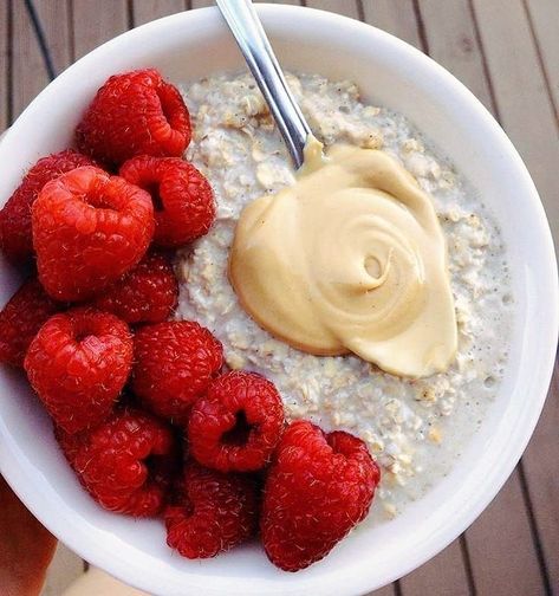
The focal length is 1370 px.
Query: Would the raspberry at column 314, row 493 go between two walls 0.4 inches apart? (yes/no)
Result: No.
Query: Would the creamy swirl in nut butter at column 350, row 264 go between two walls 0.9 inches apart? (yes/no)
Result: No.
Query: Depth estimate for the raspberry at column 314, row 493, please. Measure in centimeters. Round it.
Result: I'd say 26 centimeters.
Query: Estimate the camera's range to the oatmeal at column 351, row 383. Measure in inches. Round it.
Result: It's 11 inches away.
